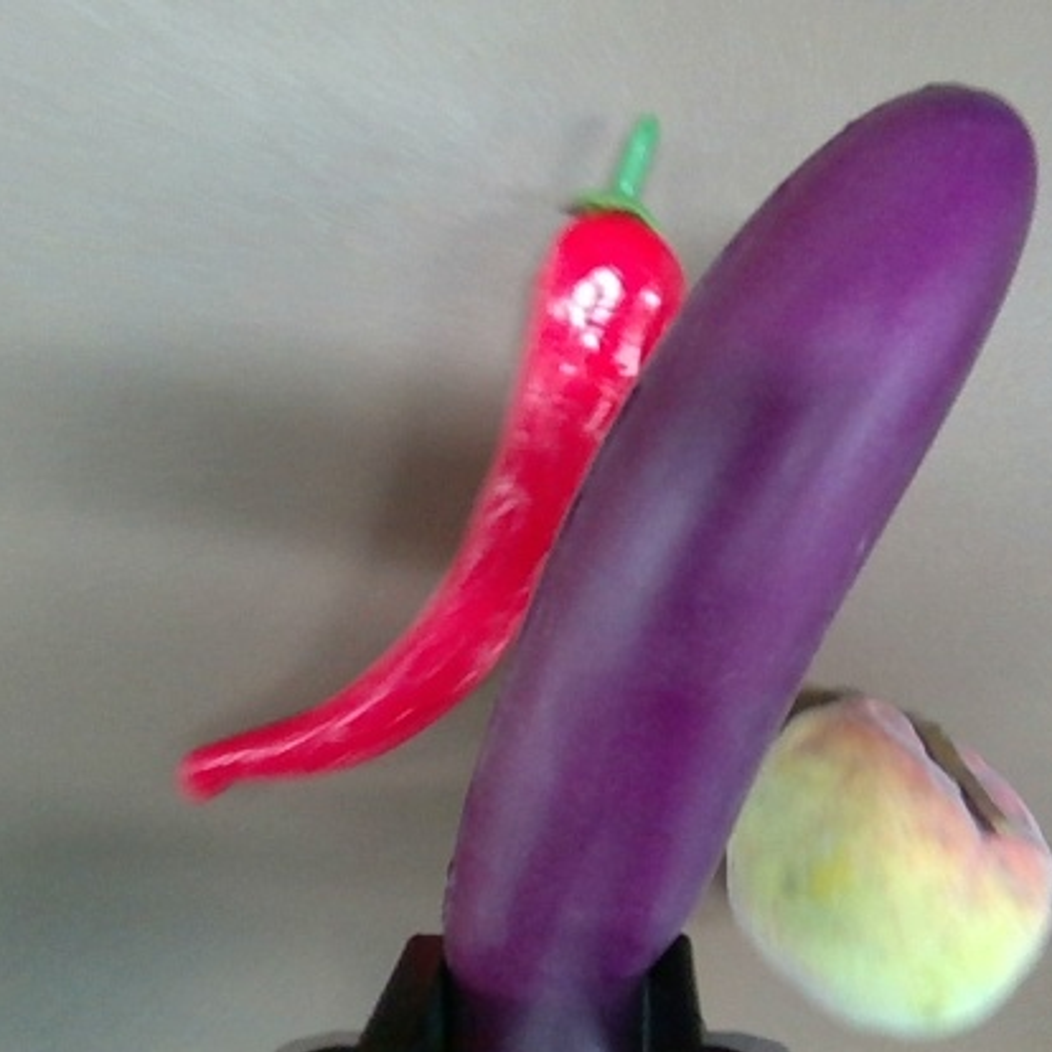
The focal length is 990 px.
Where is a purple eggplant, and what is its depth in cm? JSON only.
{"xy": [755, 468], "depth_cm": 11.2}
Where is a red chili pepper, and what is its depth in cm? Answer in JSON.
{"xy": [608, 293], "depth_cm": 18.8}
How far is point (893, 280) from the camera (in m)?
0.108
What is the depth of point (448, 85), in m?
0.189
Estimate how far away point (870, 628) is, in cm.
25.4
